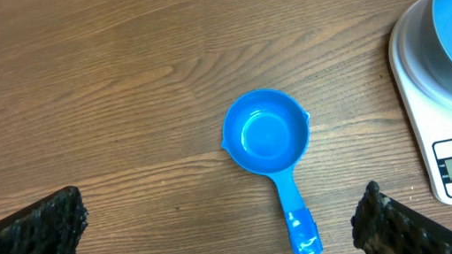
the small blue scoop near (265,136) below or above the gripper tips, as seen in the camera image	above
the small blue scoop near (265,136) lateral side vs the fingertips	right
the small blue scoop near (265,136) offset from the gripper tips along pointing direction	211 mm
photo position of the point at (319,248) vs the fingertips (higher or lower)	lower
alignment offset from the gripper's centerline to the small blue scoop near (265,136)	right: 48 mm; down: 111 mm
